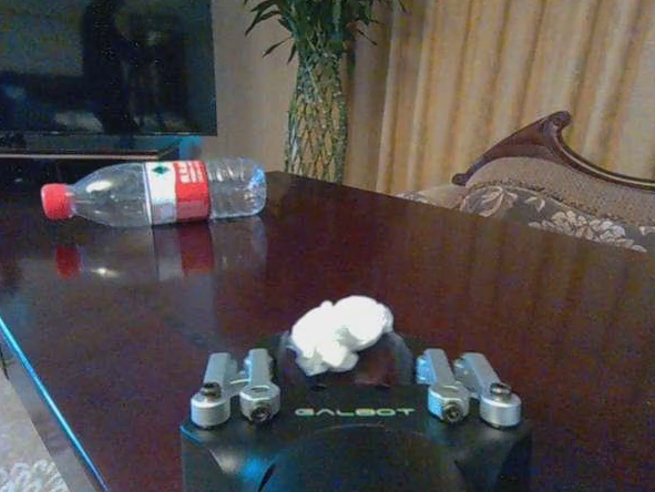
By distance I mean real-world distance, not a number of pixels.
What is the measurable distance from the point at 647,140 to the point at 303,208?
1827 millimetres

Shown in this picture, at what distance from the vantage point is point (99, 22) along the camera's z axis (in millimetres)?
2009

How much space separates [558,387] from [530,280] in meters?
0.131

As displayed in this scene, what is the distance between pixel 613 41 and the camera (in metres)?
1.736

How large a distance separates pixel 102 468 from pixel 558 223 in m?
1.369

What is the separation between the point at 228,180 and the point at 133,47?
2048 mm

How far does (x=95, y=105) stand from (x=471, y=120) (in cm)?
189.8

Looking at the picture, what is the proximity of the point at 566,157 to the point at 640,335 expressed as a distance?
1.410 m

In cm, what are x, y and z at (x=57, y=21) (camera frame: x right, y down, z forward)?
(-125.4, -104.2, 197.2)

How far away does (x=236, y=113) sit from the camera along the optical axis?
2653 mm

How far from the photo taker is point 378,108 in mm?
2555

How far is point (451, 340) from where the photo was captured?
25.3 cm

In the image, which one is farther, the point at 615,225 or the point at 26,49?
the point at 26,49

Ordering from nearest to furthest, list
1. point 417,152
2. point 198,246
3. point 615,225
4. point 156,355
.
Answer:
1. point 156,355
2. point 198,246
3. point 615,225
4. point 417,152

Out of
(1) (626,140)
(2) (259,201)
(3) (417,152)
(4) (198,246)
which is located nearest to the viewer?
(4) (198,246)

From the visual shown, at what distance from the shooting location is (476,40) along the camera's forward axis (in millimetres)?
2116

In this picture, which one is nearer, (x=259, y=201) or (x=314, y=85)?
(x=259, y=201)

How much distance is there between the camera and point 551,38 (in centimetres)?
189.3

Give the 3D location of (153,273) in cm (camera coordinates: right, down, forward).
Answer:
(-13.4, 2.1, 33.2)

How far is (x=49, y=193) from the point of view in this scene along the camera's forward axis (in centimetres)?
37.3

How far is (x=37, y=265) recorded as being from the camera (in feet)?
1.122

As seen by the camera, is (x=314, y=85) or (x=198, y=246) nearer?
(x=198, y=246)

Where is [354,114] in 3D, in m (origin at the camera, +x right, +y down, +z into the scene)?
(0.162, -0.807, 2.669)
